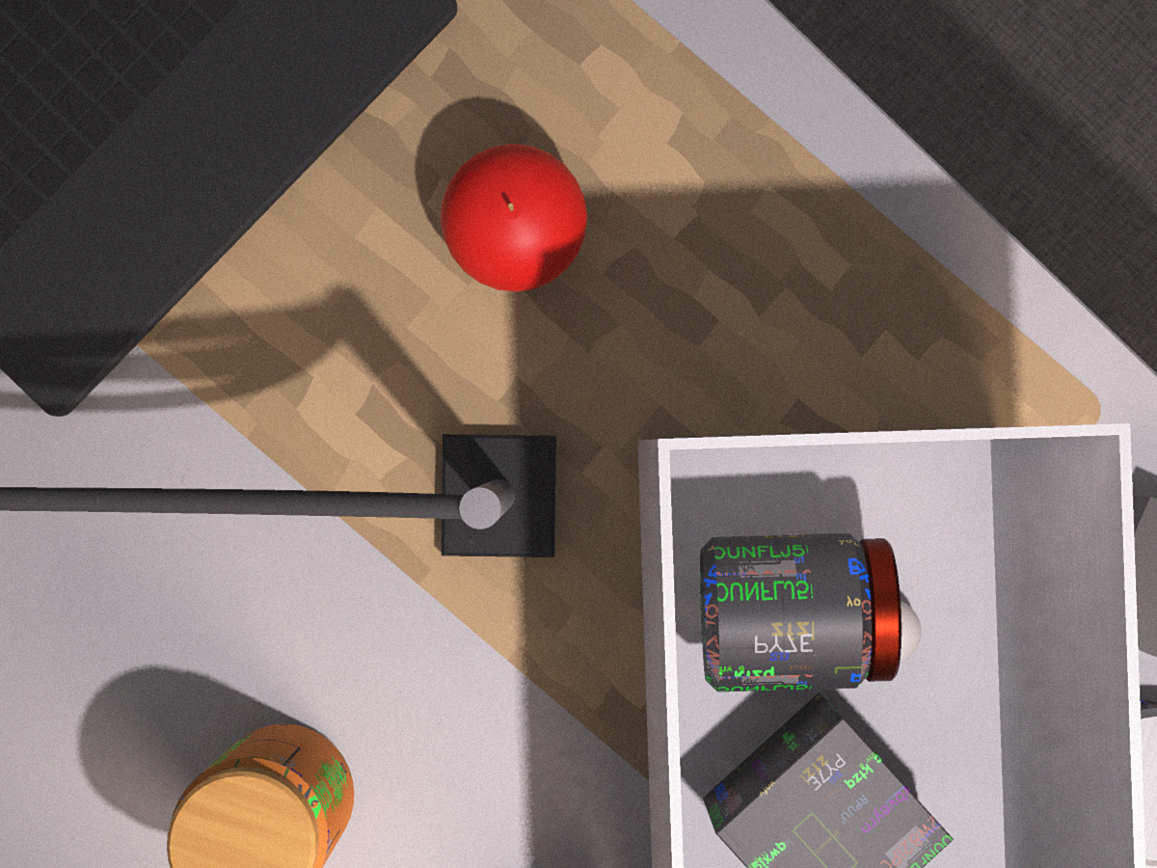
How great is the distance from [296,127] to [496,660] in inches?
12.34

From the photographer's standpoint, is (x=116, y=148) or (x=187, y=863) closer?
(x=187, y=863)

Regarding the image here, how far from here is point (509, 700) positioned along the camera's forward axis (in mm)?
920

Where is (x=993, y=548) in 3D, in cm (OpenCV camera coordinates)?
(23.0, 6.3, 91.8)

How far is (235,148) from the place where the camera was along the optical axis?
0.909m

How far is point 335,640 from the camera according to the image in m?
0.919

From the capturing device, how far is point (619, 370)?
920mm

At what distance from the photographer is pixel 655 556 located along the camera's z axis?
0.760 meters

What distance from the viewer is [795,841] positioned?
2.729ft

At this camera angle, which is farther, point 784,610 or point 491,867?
point 491,867

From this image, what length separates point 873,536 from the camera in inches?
36.12

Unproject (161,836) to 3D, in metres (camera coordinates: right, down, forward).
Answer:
(-0.231, 0.223, 0.918)

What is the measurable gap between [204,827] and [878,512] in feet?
1.294

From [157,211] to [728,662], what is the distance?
0.395m

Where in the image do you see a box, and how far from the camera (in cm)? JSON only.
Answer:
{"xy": [821, 801], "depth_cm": 83.2}

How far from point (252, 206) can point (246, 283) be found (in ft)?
0.140

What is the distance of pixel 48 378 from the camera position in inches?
35.73
